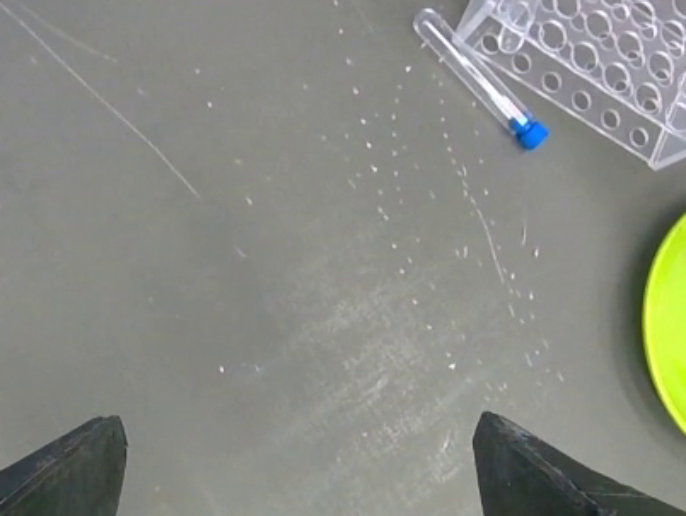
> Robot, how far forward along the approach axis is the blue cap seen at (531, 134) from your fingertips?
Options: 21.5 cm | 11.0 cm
21.5 cm
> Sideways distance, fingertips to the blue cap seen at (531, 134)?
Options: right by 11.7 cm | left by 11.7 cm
right by 11.7 cm
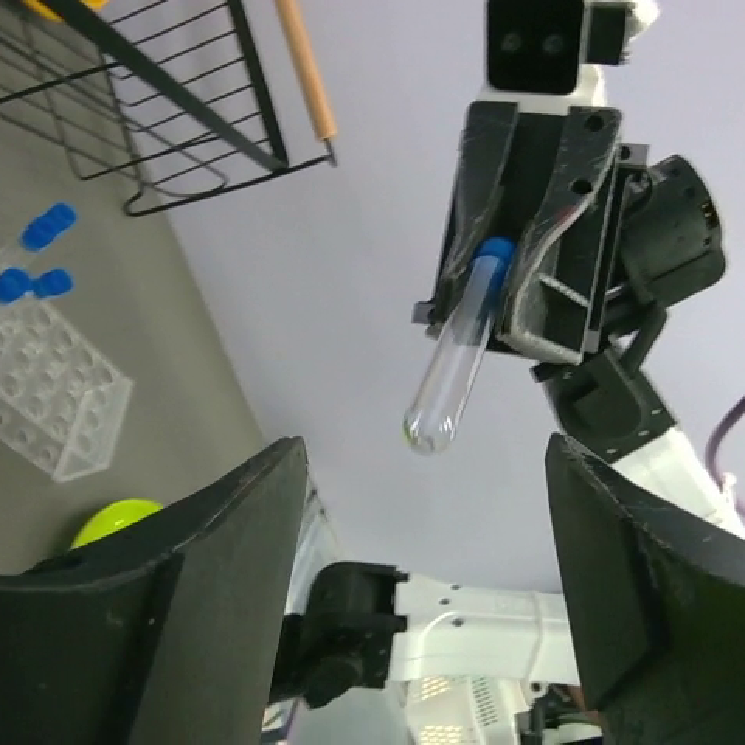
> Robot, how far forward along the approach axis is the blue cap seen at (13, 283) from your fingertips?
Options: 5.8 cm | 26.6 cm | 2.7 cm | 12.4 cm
12.4 cm
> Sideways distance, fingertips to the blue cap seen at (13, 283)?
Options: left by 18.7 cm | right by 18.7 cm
left by 18.7 cm
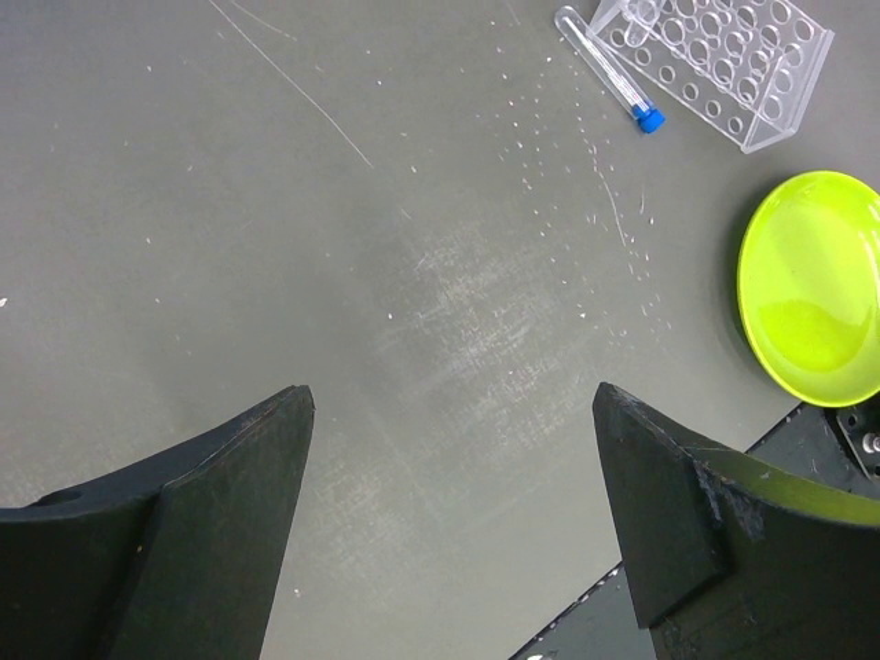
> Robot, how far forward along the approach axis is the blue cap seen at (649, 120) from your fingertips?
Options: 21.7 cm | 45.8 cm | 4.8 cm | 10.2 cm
21.7 cm
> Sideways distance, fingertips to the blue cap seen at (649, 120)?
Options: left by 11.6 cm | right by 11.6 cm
right by 11.6 cm
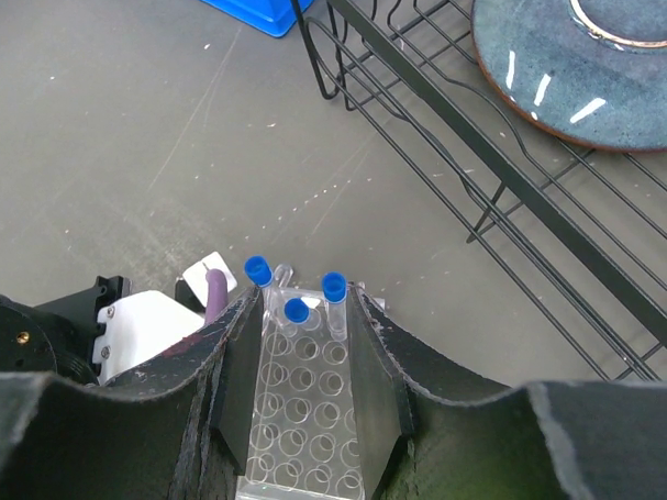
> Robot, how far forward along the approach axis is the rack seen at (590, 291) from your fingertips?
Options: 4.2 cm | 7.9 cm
7.9 cm
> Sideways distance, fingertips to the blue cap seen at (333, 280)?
right by 1.4 cm
